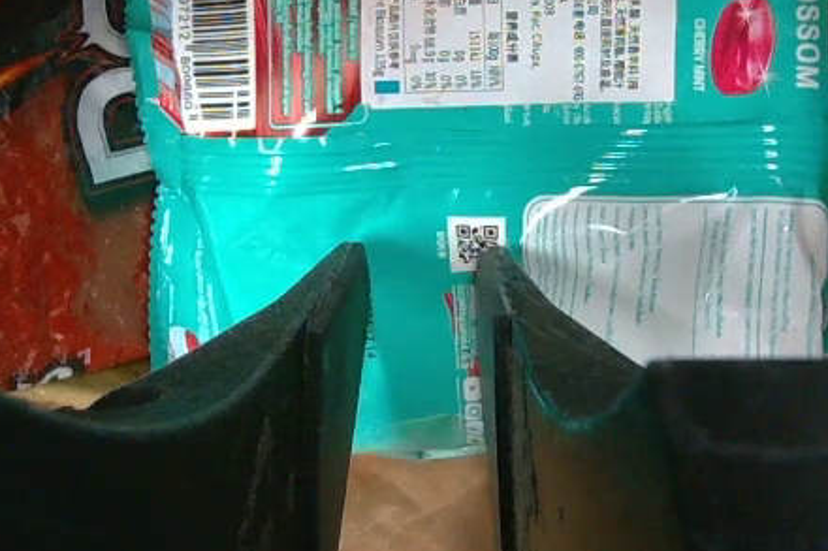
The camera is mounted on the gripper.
> Do you need to move left to be aligned with the teal packet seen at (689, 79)?
A) Yes
B) No
B) No
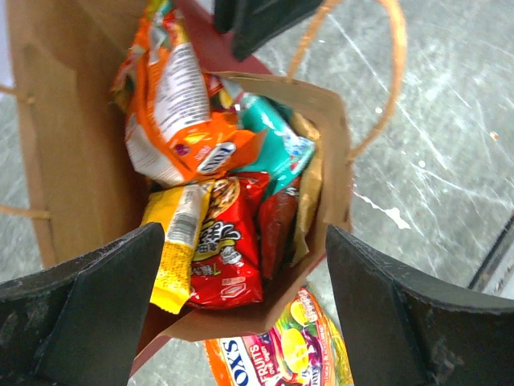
> Do you need to move left to be aligned with the orange chip bag seen at (179, 145)?
A) Yes
B) No
A) Yes
